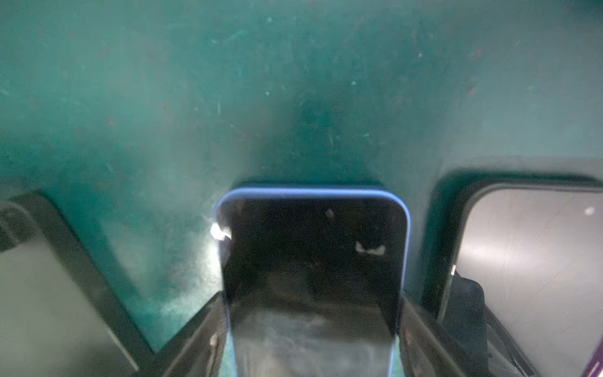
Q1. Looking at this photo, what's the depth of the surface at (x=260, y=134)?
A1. approx. 3.1 inches

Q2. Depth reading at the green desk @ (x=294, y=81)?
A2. approx. 2.9 inches

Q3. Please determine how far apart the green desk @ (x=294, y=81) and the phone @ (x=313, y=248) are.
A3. approx. 2.3 inches

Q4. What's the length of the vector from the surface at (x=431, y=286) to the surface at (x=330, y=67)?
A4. approx. 3.7 inches

